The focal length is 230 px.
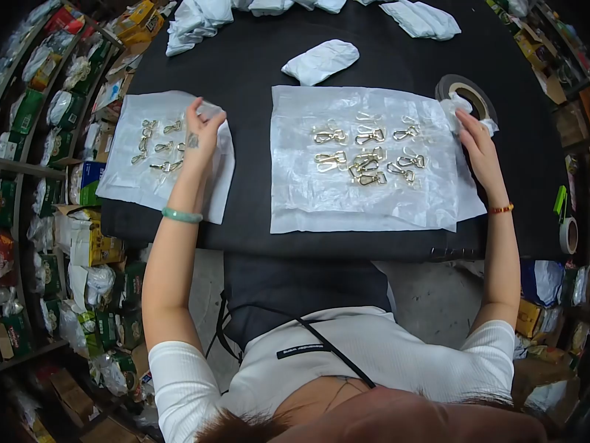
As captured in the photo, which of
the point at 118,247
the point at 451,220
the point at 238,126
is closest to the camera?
the point at 451,220

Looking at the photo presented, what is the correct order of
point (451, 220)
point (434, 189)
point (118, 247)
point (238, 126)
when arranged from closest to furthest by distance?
point (451, 220) < point (434, 189) < point (238, 126) < point (118, 247)

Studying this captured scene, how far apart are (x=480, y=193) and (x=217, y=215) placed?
428mm

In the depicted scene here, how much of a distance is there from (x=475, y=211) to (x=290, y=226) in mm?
283

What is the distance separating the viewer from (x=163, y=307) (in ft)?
0.792

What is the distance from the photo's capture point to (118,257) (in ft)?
2.917

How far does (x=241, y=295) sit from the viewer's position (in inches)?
16.76

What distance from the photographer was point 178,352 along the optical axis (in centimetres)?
20.0

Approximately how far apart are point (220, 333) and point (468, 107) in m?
0.644

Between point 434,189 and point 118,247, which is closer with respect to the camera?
point 434,189

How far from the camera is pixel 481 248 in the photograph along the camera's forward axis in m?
0.302

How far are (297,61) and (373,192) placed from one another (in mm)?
267

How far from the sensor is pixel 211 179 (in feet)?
1.143

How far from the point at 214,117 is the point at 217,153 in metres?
0.066

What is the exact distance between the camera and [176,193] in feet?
0.898

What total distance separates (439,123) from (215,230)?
16.32 inches

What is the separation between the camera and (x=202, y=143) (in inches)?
10.66

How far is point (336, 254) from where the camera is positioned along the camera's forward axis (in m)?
0.341

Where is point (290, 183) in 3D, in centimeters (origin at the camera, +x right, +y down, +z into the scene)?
(-0.6, -5.4, 31.6)

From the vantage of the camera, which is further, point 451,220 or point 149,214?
point 149,214

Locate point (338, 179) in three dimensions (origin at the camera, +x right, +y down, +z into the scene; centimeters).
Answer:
(6.3, -6.1, 32.2)

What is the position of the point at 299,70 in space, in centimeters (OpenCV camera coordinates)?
(0.8, -25.3, 32.0)

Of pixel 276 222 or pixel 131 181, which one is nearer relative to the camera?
pixel 276 222
